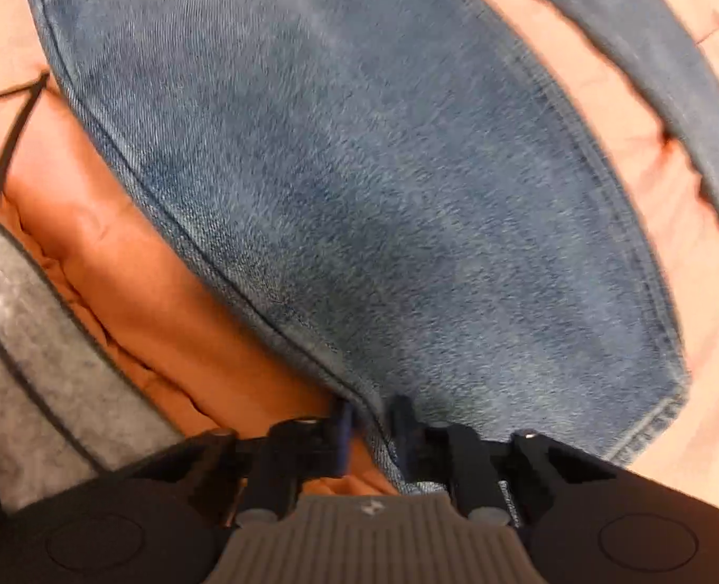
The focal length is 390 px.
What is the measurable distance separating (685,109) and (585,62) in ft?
0.35

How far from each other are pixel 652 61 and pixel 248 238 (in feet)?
1.00

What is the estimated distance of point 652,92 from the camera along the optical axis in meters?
0.19

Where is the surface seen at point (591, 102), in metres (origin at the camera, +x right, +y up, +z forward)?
(0.134, 0.114, 0.182)

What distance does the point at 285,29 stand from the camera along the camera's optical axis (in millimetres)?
137

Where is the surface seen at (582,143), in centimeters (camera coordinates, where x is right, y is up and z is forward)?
(11.2, 7.8, 16.7)

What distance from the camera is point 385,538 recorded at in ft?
0.16

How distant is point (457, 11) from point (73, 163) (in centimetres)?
19.6

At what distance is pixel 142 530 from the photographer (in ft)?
0.16

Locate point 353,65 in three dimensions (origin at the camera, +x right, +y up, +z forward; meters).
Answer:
(-0.004, 0.098, 0.150)

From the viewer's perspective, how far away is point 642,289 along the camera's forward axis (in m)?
0.17

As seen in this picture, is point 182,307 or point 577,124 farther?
point 577,124

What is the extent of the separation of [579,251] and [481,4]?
145mm

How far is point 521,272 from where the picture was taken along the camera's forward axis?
15.6 cm

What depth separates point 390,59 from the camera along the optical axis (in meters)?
0.16

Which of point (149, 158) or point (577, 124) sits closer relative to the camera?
point (149, 158)

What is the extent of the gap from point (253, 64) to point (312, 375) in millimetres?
125

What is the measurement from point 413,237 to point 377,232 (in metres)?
0.01

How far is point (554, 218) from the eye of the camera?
0.530 ft

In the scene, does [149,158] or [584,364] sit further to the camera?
[584,364]

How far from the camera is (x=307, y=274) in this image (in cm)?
14.1
